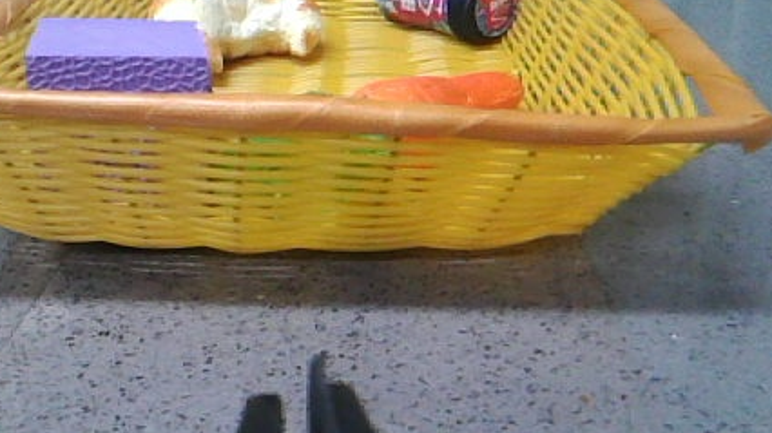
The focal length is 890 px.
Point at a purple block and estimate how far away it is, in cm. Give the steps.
Pixel: (71, 53)
Edges: (26, 54), (207, 54)
Span in pixels = 207 − 26 = 181 px
Real span ≈ 6.0 cm
Depth = focal length × real span / span in pixels = 890 × 6.0 / 181 = 29.5 cm
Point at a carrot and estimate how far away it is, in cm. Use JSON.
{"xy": [475, 89], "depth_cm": 38.2}
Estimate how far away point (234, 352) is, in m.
0.277
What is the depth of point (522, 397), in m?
0.256
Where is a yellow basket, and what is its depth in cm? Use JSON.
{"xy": [269, 162], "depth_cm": 26.8}
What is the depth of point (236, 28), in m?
0.504
